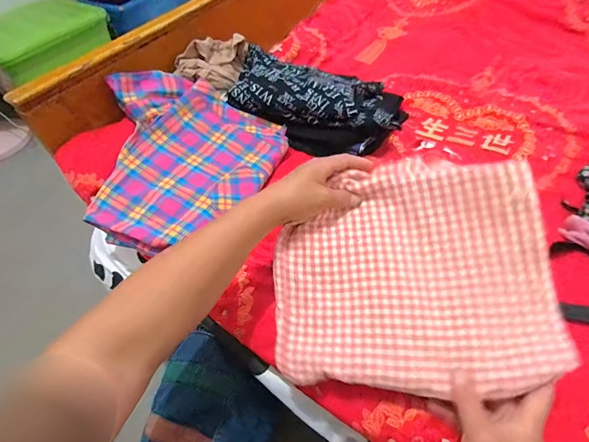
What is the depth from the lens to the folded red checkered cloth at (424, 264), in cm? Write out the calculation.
Opposite edges: (274, 350), (577, 350)
Physical size across the view ≈ 32.6 cm
Size in the image = 577 − 274 = 303 px
Focal length ≈ 340 px
Distance = focal length × physical size / size in the image = 340 × 32.6 / 303 = 36.6 cm
